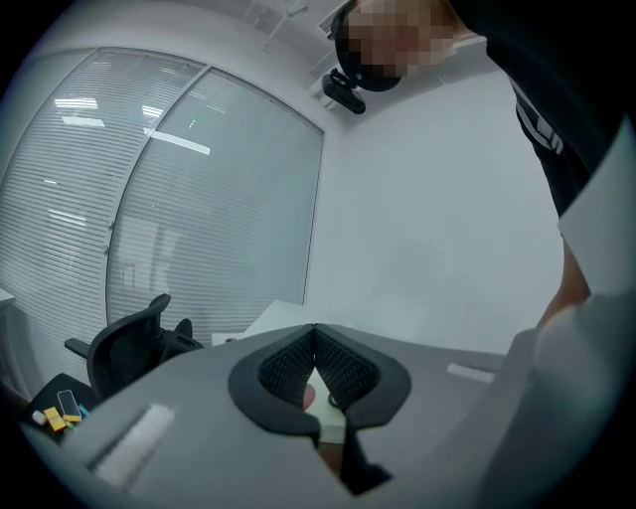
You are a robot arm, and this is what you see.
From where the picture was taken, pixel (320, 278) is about 112.0 centimeters away.
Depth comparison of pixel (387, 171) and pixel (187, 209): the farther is pixel (387, 171).
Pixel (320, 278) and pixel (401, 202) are 78.1 centimeters apart.
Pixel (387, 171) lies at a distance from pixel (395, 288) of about 82.8 centimeters.
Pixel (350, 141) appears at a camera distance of 126.2 centimeters.
